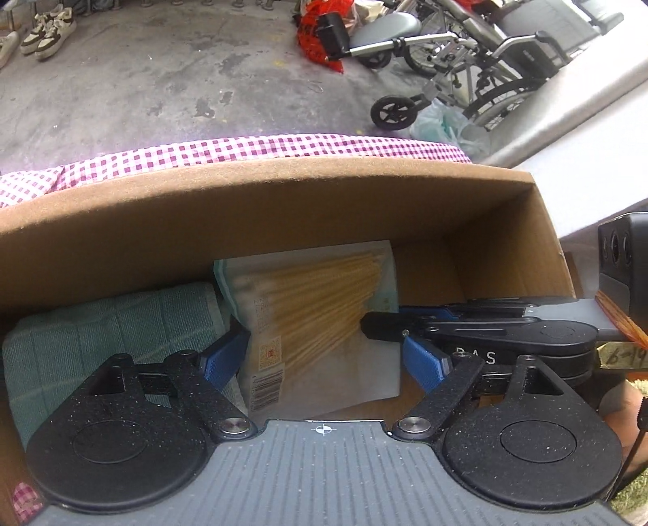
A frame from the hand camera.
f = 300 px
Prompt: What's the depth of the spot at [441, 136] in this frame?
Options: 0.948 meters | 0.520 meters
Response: 0.948 meters

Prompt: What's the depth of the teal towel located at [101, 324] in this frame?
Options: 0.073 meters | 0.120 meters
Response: 0.120 meters

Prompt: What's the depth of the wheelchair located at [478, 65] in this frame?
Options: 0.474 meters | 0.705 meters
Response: 0.705 meters

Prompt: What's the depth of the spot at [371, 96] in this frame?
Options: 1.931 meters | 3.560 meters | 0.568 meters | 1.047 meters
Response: 1.047 meters

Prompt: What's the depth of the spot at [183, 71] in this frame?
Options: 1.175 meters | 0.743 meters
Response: 0.743 meters

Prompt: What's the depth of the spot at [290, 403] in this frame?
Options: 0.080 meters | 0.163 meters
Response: 0.163 meters

